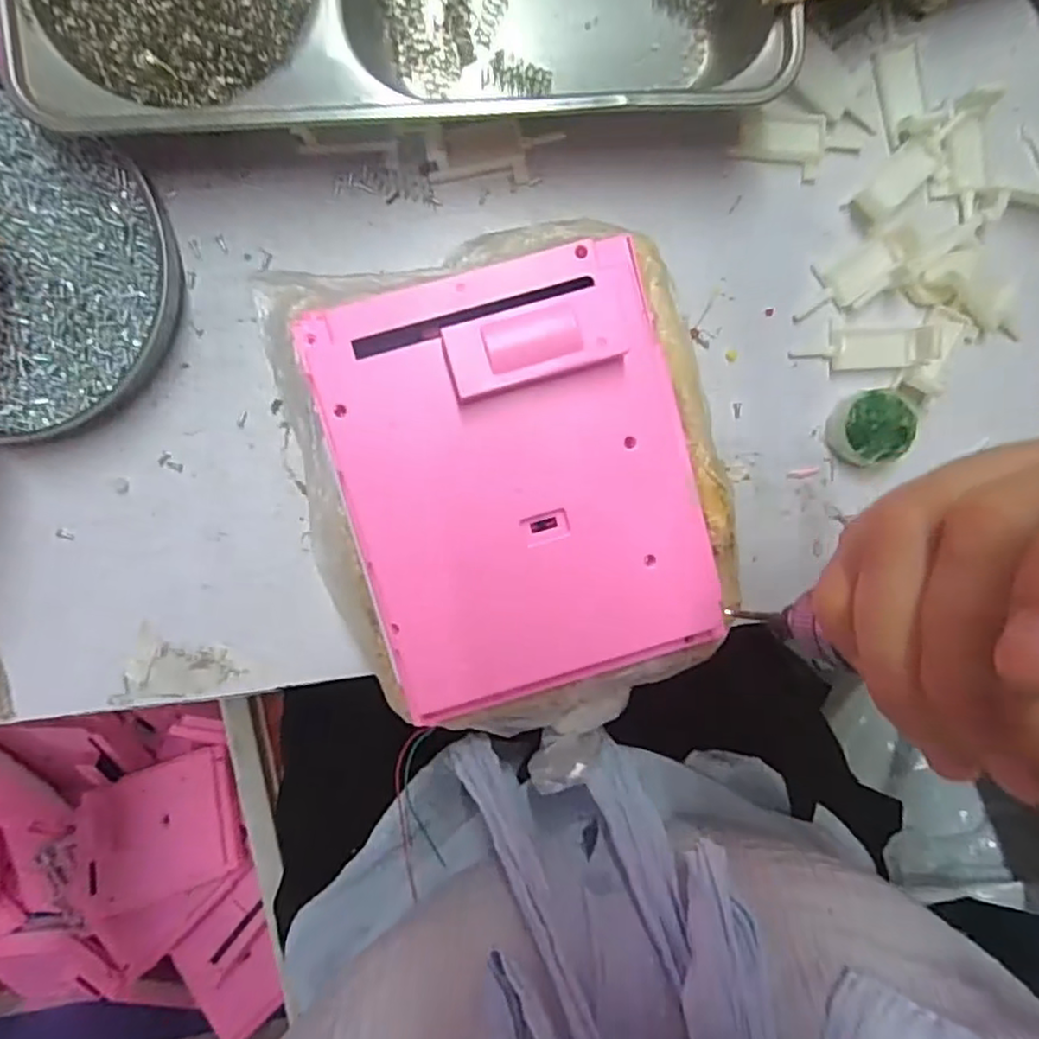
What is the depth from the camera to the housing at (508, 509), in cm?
24.0
